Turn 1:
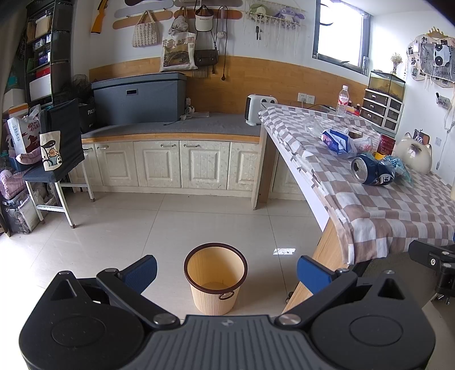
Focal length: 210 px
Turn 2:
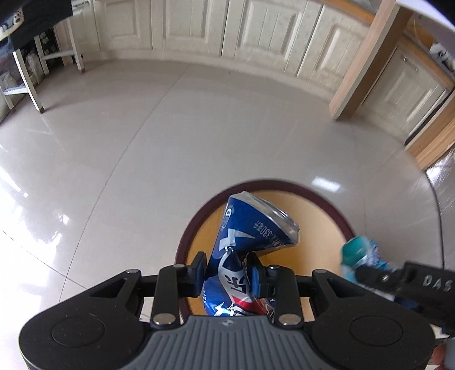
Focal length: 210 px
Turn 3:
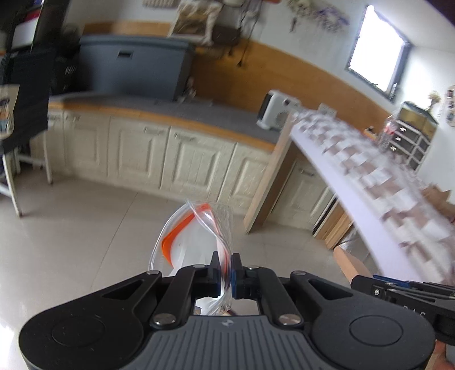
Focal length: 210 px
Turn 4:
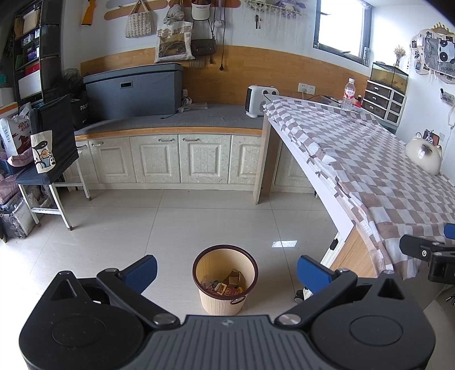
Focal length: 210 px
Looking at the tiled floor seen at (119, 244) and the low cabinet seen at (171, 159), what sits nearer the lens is the tiled floor.
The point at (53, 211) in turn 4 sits 1083 millimetres from the camera.
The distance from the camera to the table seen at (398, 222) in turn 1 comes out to 272 millimetres.
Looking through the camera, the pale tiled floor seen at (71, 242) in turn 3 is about 801 millimetres away.
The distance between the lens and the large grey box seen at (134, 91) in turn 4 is 1254 millimetres.
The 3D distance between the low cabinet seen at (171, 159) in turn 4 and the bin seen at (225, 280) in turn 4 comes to 914 millimetres.
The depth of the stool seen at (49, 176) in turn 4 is 903 millimetres.
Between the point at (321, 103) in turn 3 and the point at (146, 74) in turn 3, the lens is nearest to the point at (146, 74) in turn 3.
